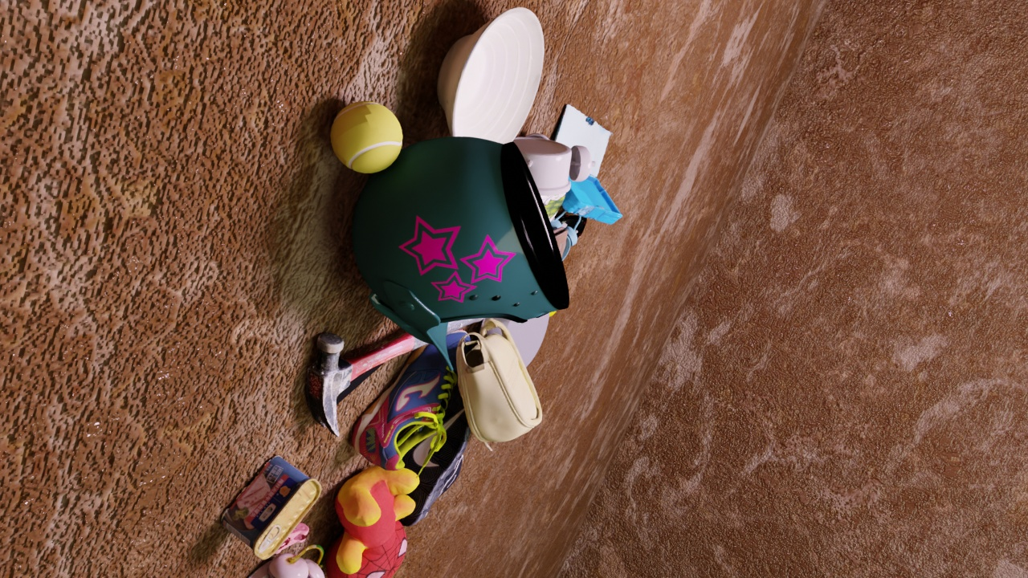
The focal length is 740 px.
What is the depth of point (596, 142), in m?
1.185
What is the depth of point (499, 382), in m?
1.049
